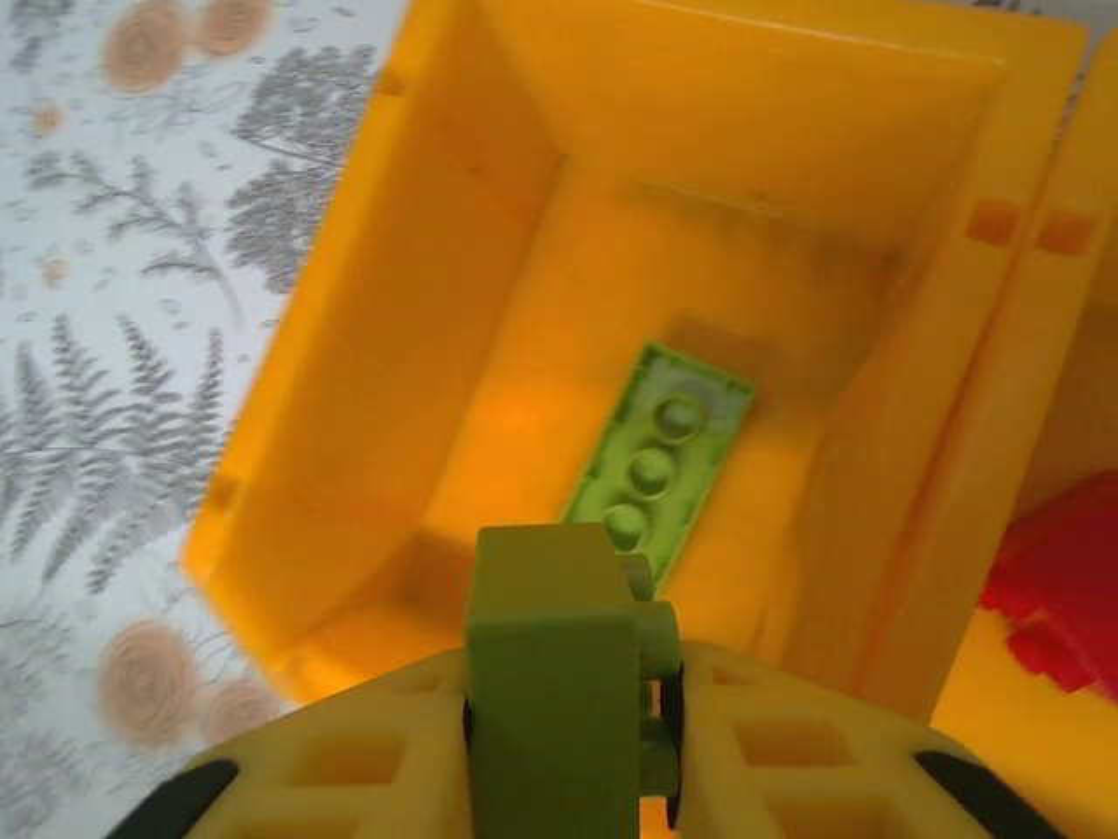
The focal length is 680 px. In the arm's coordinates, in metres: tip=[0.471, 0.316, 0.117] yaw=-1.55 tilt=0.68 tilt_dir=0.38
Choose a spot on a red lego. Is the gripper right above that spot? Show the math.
Red lego: at (1054, 575)
Spot straight below the gripper: (572, 679)
Gap right in the picture ≈ 0.082 m
Gap up in the picture ≈ 0.010 m
Picture right, in the arm's axes = (cos(yaw), sin(yaw)) = (cos(-1.55), sin(-1.55)) = (0.021, -1.000)
Picture up, in the arm's axes = (-sin(yaw), cos(yaw)) = (1.000, 0.021)
Move = gap right × picture right + gap up × picture up = 0.082 × (0.021, -1.000) + 0.010 × (1.000, 0.021) = (0.012, -0.082) m
New position = tip + move = (0.471, 0.316) + (0.012, -0.082) = (0.483, 0.234) m
Length of the move = √(0.012² + (-0.082)²) = 0.083 m
Lined up (within 0.02 m)? 0.083 ≥ 0.02, so no
